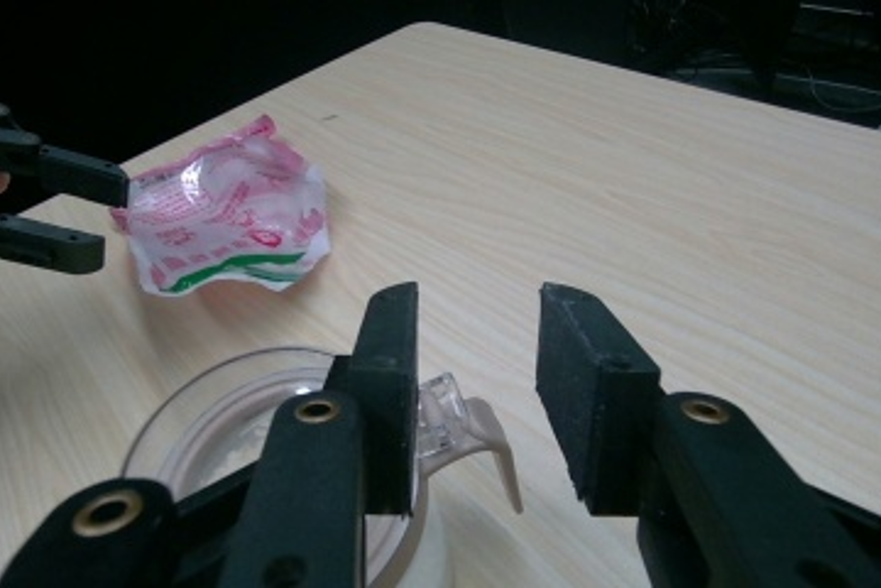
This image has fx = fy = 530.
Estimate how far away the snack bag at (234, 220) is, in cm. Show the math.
Actual size: about 13.6 cm
Edge pixels: (137, 266), (321, 180)
Size in pixels = sqrt((321 - 137)^2 + (266 - 180)^2) = 203 px
Distance = focal length * actual size / size in pixels = 530 * 13.6 / 203 = 35.5 cm
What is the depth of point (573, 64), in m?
0.51
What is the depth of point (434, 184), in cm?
40.2
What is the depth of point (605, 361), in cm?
7.6
